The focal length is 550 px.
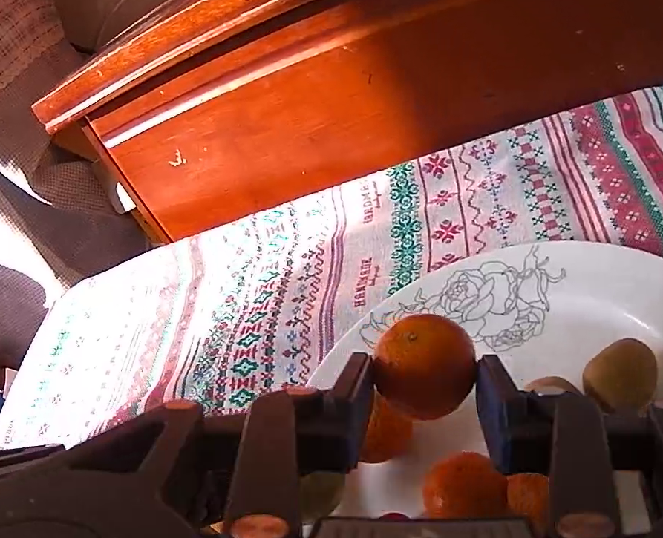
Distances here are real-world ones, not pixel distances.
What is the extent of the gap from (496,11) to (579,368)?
8.14 inches

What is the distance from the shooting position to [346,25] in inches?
12.19

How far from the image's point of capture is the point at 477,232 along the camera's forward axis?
29.9cm

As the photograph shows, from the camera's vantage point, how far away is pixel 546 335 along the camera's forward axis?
0.227m

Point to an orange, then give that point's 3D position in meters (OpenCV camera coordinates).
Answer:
(425, 366), at (0.022, 0.024, 0.132)

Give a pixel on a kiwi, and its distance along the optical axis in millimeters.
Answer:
(620, 374), 173 millimeters

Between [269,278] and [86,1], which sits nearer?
[269,278]

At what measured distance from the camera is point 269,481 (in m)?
0.071

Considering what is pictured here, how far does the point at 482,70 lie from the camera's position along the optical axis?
31.4cm

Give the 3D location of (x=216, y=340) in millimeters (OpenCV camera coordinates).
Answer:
(-73, 45, 342)

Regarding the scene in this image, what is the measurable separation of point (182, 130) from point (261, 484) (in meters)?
0.356

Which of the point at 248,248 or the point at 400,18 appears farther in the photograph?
the point at 248,248

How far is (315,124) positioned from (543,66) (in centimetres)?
15.3

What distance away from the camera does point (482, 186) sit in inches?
12.43

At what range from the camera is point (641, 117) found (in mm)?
290

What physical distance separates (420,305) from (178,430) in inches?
7.66

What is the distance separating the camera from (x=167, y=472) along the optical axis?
7.1 centimetres

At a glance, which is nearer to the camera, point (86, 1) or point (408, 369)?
point (408, 369)

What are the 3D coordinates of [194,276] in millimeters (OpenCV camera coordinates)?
(-103, 6, 405)
